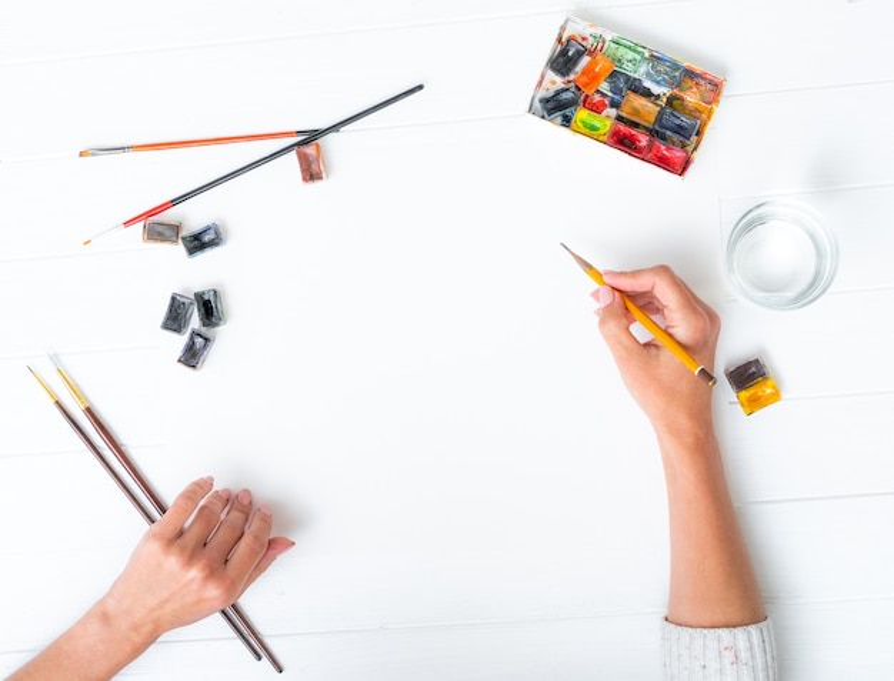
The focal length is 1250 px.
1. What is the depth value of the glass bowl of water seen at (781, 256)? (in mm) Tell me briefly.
Somewhere near 895 mm.
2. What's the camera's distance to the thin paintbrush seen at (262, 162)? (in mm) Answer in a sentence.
The depth is 918 mm.
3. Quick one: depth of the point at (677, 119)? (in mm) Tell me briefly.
Somewhere near 898 mm.
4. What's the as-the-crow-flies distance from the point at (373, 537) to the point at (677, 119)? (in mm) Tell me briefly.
roughly 379 mm
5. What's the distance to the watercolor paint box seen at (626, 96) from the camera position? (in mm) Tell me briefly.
About 900 mm from the camera.
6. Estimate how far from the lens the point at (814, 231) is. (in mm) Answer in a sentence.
The depth is 887 mm.
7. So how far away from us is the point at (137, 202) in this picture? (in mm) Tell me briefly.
Looks like 935 mm.
